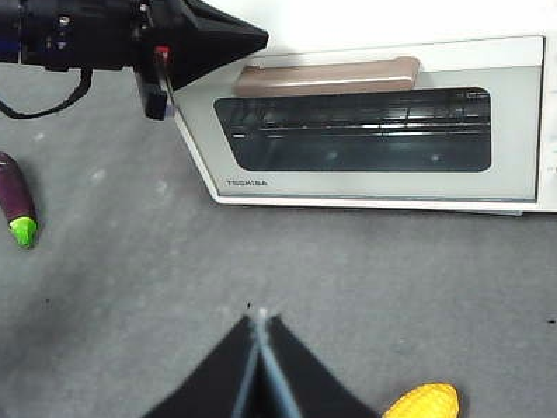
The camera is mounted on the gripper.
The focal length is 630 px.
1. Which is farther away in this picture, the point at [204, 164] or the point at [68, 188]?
point at [68, 188]
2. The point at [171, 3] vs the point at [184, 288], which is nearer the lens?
point at [171, 3]
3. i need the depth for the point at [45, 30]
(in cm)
39
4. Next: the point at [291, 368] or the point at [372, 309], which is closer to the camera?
point at [291, 368]
